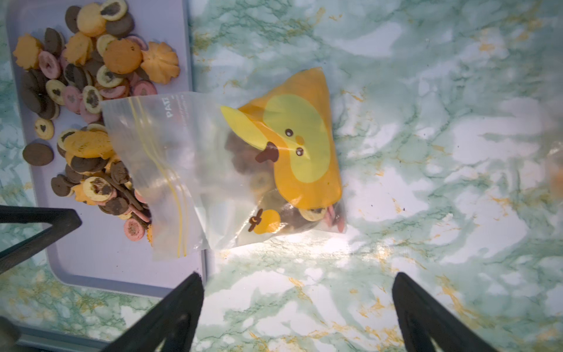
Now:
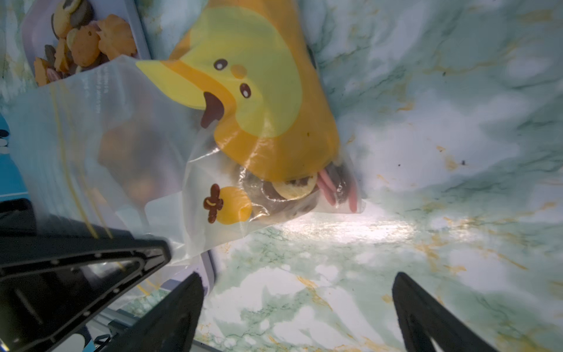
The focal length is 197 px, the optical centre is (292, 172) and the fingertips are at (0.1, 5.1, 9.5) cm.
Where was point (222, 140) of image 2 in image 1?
[280, 179]
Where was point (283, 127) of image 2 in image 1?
[317, 177]
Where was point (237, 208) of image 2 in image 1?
[269, 224]
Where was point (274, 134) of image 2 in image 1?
[311, 180]
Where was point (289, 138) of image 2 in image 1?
[319, 183]
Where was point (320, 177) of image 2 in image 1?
[328, 209]
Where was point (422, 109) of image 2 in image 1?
[387, 177]
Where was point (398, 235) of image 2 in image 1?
[365, 248]
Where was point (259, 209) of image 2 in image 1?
[287, 225]
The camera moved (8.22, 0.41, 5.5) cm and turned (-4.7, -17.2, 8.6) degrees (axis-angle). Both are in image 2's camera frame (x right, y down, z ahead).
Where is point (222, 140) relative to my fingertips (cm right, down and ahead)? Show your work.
Same point in image 1: (280, 179)
Lens distortion: small
Corrected for the turn = (280, 179) rotated by (4.7, 17.2, -8.6) degrees = (340, 160)
Shift in x = 340 - 222 = 118 px
Pixels from centre = 340 - 292 = 48 px
Depth = (focal length * move right - pixels from centre * move ahead) / shift = (197 * 8.22 - 48 * 5.5) / 118 = (1619.34 - 264) / 118 = 1355.34 / 118 = 11.5 cm
Right of the camera = (x - centre x) * depth / focal length = (222 - 292) * 11.5 / 197 = -4.1 cm
Down from the camera = (y - centre y) * depth / focal length = (140 - 172) * 11.5 / 197 = -1.9 cm
Offset = (right, down, depth) - fingertips = (-4.1, -1.9, 11.5) - (0.1, 5.1, 9.5) = (-4.2, -7.0, 2.0) cm
Would the fingertips close on that exact spot? no
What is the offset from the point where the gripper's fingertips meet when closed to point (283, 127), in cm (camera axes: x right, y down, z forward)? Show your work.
Same point in image 1: (317, 177)
Lens distortion: small
Corrected for the turn = (317, 177) rotated by (4.7, 17.2, -8.6) degrees = (381, 152)
Shift in x = 381 - 283 = 98 px
Pixels from centre = 381 - 292 = 89 px
Depth = (focal length * move right - pixels from centre * move ahead) / shift = (197 * 8.22 - 89 * 5.5) / 98 = (1619.34 - 489.5) / 98 = 1129.84 / 98 = 11.5 cm
Right of the camera = (x - centre x) * depth / focal length = (283 - 292) * 11.5 / 197 = -0.5 cm
Down from the camera = (y - centre y) * depth / focal length = (127 - 172) * 11.5 / 197 = -2.6 cm
Offset = (right, down, depth) - fingertips = (-0.5, -2.6, 11.5) - (0.1, 5.1, 9.5) = (-0.6, -7.7, 2.0) cm
Would the fingertips close on that exact spot? no
